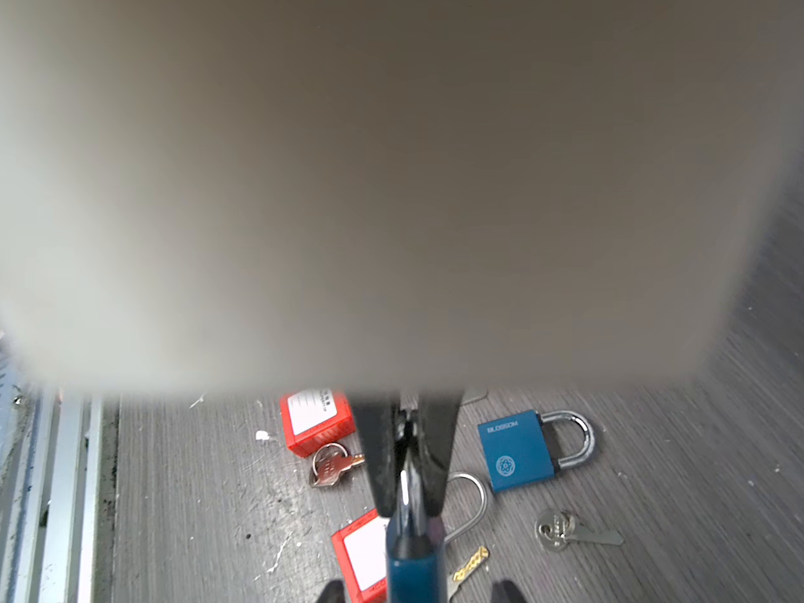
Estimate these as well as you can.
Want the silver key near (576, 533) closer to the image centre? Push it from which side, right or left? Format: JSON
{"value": "right"}

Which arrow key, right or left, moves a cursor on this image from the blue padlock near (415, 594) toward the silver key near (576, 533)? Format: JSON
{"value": "right"}

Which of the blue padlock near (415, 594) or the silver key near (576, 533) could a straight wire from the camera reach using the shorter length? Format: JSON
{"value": "the blue padlock"}

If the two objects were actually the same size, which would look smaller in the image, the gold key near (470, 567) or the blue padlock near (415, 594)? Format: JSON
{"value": "the gold key"}

